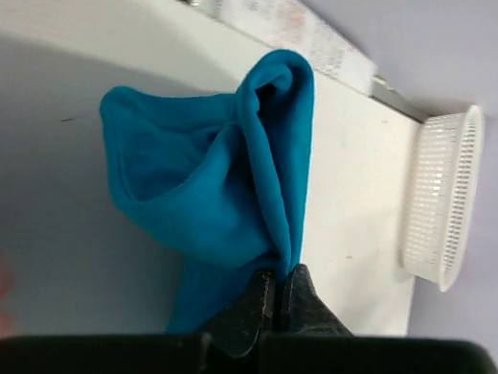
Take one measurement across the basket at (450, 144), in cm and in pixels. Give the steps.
Physical span ≈ 30.6 cm
Edges: (428, 279), (453, 114)
Span in the image = √((453 − 428)² + (279 − 114)²) = 167 px
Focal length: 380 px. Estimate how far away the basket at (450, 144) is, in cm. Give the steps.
Depth = focal length × physical span / span in the image = 380 × 30.6 / 167 = 69.6 cm
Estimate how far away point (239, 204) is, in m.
0.135
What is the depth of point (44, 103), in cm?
18.4
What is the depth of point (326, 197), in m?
0.442
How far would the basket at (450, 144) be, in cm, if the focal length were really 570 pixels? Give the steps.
Depth = focal length × physical span / span in the image = 570 × 30.6 / 167 = 104.4 cm
